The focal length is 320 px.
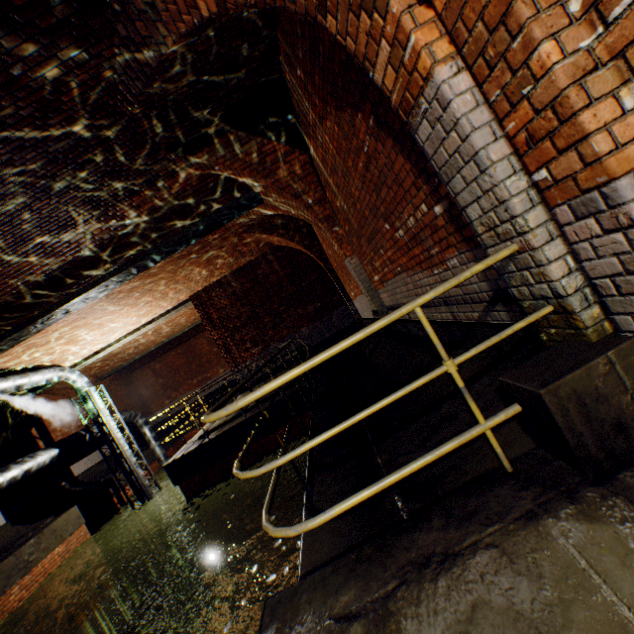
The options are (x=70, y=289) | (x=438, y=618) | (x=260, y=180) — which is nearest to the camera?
(x=438, y=618)

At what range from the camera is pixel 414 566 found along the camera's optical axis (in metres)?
1.47

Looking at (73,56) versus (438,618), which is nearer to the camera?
(438,618)

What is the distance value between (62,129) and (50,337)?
7635 mm

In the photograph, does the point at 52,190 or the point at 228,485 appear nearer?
the point at 52,190

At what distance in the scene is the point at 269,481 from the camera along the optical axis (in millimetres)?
9164

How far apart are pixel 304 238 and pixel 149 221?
218 inches

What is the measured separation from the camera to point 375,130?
2.86 metres

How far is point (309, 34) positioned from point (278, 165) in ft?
8.99

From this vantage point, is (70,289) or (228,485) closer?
(70,289)

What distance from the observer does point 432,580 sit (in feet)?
4.46

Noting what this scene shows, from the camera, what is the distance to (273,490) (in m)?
2.32

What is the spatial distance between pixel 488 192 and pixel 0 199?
548cm

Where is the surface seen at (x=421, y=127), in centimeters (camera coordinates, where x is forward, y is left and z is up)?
(186, -61, 111)

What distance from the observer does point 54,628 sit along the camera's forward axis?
885 centimetres

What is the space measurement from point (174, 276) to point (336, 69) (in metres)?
8.26

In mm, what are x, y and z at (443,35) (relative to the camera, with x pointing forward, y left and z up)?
(1516, -604, 1347)

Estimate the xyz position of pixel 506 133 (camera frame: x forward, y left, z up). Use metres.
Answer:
(1.47, -0.88, 0.85)

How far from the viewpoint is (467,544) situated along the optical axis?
56.2 inches

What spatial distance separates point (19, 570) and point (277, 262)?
455 inches

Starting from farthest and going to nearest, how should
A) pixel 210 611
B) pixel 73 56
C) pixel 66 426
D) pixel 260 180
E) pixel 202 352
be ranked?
pixel 202 352
pixel 66 426
pixel 210 611
pixel 260 180
pixel 73 56

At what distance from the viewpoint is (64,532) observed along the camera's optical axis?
10312 mm

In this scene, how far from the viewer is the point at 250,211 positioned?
25.4 feet
